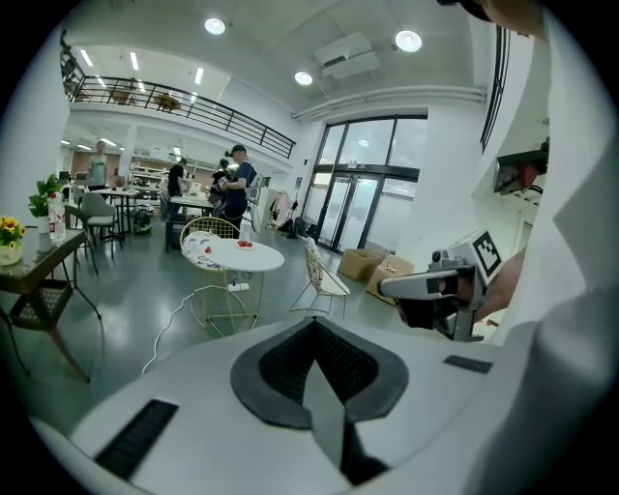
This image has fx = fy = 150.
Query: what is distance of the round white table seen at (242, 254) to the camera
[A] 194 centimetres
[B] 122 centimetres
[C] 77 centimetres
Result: [C] 77 centimetres
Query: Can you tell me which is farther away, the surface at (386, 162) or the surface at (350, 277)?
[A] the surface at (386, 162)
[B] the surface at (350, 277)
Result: [A] the surface at (386, 162)
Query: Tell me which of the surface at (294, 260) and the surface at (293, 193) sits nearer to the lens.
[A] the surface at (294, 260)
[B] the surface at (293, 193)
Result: [A] the surface at (294, 260)
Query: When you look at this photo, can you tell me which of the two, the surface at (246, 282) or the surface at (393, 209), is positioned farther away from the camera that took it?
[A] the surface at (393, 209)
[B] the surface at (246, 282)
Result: [A] the surface at (393, 209)
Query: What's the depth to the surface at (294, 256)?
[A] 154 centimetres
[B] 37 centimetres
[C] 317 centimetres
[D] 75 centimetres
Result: [C] 317 centimetres
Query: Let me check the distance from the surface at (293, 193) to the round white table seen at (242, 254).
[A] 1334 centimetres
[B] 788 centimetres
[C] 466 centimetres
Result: [C] 466 centimetres
